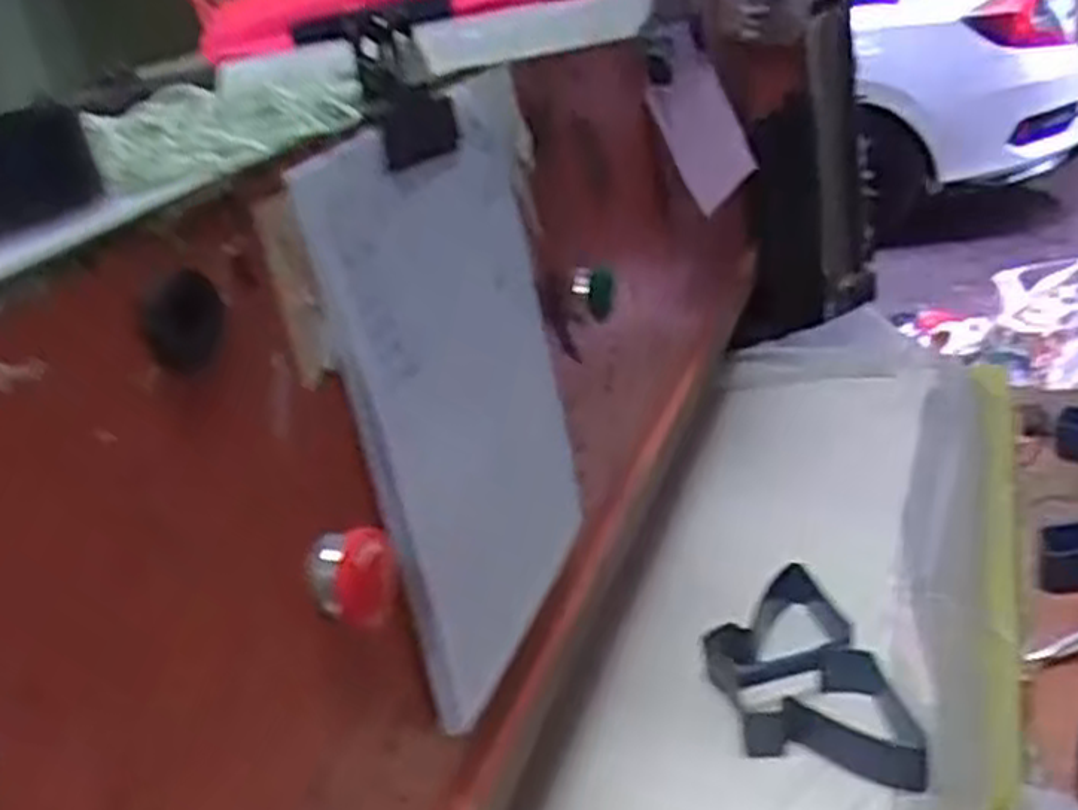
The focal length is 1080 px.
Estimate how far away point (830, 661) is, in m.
0.681
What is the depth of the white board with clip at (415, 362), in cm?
53.6
